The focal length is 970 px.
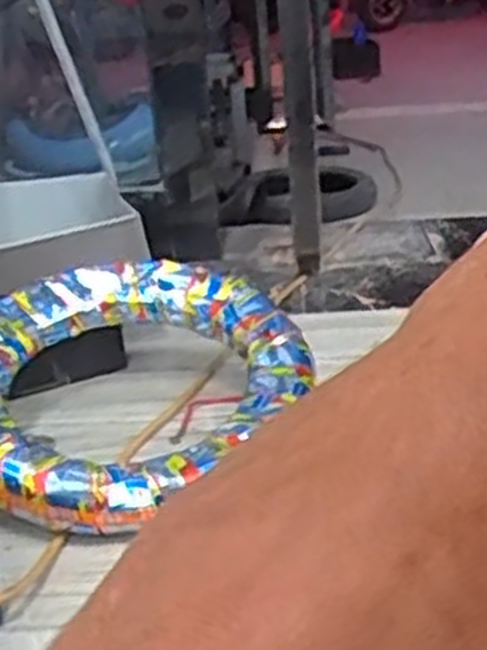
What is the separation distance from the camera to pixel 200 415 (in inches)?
43.51

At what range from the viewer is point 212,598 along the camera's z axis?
0.146 meters

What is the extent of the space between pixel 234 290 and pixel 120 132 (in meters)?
1.416

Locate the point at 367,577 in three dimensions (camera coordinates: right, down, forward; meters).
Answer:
(0.018, 0.037, 0.143)

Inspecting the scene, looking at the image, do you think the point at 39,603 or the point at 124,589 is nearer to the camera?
the point at 124,589

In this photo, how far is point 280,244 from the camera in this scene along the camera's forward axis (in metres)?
1.625

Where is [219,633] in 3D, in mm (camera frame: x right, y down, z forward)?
(-3, 45, 141)

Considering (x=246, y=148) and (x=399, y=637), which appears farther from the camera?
(x=246, y=148)

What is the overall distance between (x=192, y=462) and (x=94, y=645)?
2.512 feet

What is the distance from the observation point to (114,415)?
114.3cm

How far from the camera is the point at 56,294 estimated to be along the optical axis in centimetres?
114.1

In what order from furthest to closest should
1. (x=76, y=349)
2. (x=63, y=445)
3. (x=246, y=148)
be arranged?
1. (x=246, y=148)
2. (x=76, y=349)
3. (x=63, y=445)

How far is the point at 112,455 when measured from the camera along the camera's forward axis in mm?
1074

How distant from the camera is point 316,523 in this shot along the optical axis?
0.151 metres

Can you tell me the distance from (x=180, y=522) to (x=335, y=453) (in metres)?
0.029

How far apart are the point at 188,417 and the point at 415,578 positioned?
970 mm

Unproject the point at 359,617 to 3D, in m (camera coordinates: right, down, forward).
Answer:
(0.017, 0.042, 0.140)

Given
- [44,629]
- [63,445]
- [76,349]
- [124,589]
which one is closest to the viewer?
[124,589]

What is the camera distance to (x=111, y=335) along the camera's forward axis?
4.123ft

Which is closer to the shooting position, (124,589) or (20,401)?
(124,589)

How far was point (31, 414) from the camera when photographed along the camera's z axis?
1156mm

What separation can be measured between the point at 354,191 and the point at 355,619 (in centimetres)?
220.8

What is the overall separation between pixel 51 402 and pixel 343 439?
1044mm
